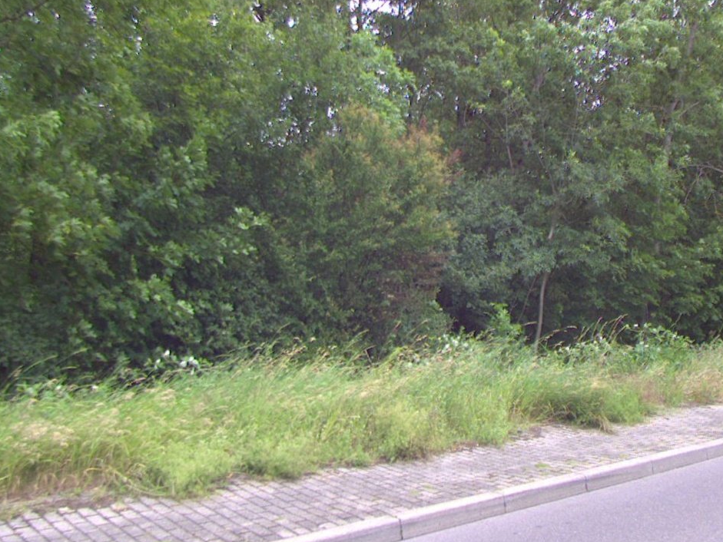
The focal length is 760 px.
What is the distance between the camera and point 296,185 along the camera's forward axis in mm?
12085

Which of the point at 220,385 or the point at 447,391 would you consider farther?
the point at 447,391

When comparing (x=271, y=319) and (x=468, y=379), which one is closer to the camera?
(x=468, y=379)

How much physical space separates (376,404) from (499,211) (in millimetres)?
11092

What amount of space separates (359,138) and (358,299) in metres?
2.53

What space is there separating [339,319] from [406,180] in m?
2.39

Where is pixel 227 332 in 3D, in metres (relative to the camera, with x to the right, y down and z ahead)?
(-2.04, 0.90, 11.56)

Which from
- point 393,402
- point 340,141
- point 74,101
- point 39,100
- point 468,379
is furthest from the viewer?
point 340,141

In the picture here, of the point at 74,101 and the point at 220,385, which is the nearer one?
the point at 220,385

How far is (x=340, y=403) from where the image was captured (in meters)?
6.60

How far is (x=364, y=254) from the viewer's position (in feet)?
39.3

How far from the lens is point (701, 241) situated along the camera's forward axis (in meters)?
19.3

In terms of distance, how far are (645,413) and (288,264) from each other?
5.53 metres

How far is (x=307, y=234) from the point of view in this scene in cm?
1362

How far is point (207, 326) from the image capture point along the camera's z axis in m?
11.8

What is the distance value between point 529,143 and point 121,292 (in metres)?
11.7

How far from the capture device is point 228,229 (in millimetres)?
11420

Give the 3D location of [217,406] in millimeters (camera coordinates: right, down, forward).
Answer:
(-1199, 1082, 6313)

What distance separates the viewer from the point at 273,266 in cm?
1285

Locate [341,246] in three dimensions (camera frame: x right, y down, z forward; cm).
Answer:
(-31, -36, 1192)

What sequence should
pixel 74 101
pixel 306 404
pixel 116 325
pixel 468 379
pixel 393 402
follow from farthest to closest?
pixel 116 325, pixel 74 101, pixel 468 379, pixel 393 402, pixel 306 404

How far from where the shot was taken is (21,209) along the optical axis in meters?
9.09

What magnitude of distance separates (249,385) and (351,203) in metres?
5.70
